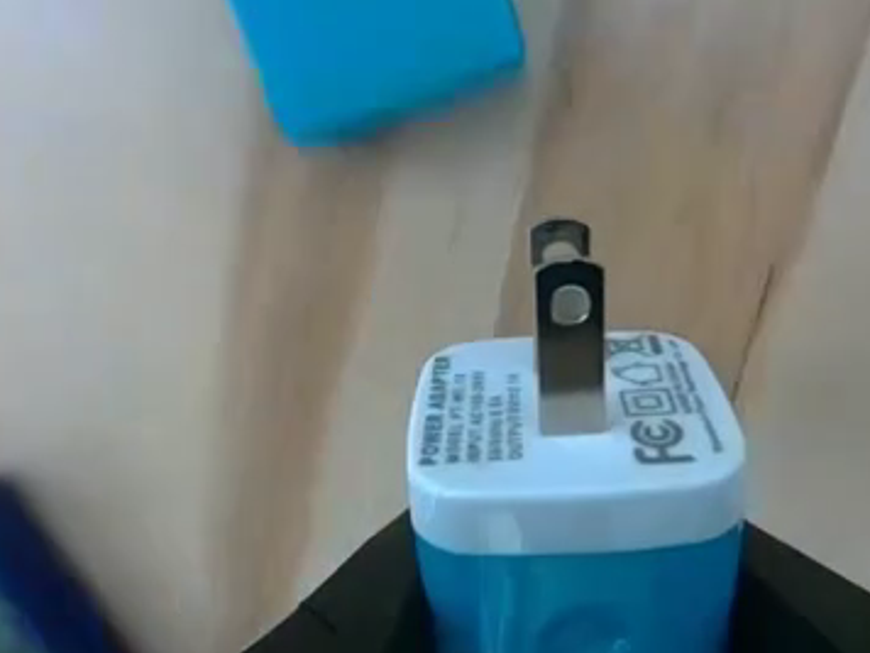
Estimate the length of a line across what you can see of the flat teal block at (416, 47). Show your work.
Actual size ~ 3.6 cm
Edge pixels: (248, 47), (521, 47)
Size in pixels = 521 - 248 = 273 px
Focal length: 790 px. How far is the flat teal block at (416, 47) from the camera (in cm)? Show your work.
Distance = focal length * actual size / size in pixels = 790 * 3.6 / 273 = 10.4 cm
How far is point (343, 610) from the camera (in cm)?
7.4
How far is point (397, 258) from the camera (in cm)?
12.7
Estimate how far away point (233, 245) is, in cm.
12.8
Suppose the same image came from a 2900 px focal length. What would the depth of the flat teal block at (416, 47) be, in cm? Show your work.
Distance = focal length * actual size / size in pixels = 2900 * 3.6 / 273 = 38.2 cm
